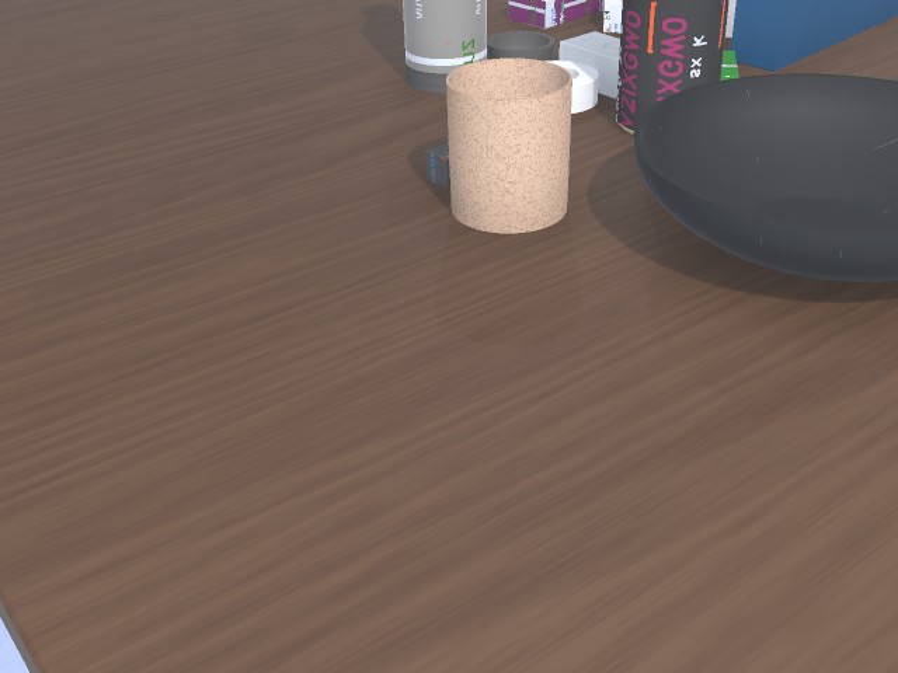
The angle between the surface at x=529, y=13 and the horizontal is 90°.
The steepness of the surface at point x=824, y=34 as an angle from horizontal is 90°.
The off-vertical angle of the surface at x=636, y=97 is 0°.
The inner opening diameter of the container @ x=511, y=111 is 6.5 cm.
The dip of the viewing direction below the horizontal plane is 32°.
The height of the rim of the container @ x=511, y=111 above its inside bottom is 7.1 cm.
